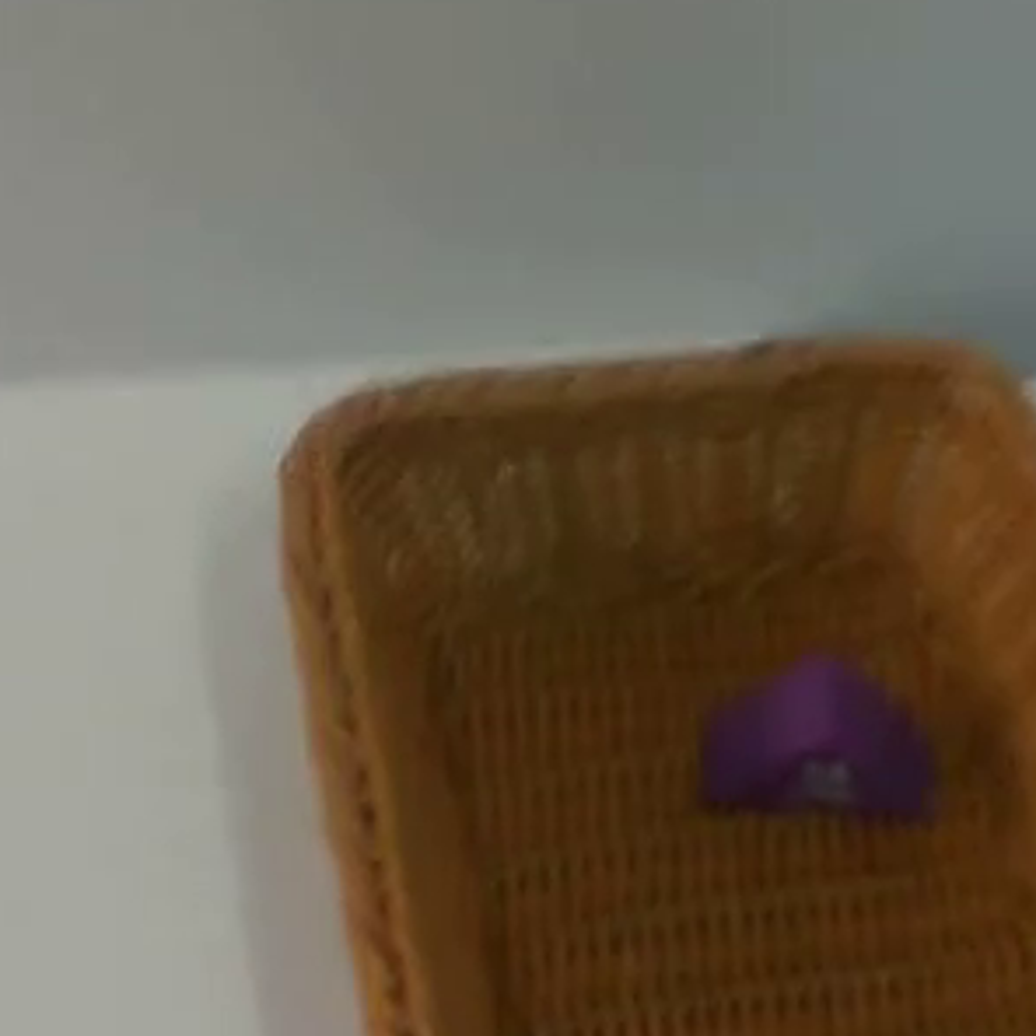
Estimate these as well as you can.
Check whether the width of the block at <813, 740> is under 50 mm.
yes
Tell me the actual length of the block at <813, 740>.
59 mm
What's the distance from my viewpoint to the block at <813, 740>?
549 mm
